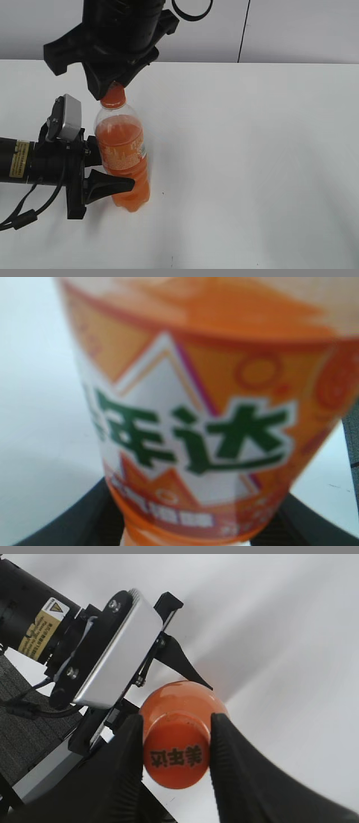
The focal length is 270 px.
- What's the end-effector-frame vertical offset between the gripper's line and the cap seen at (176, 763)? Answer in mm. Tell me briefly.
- 6 mm down in the tool frame.
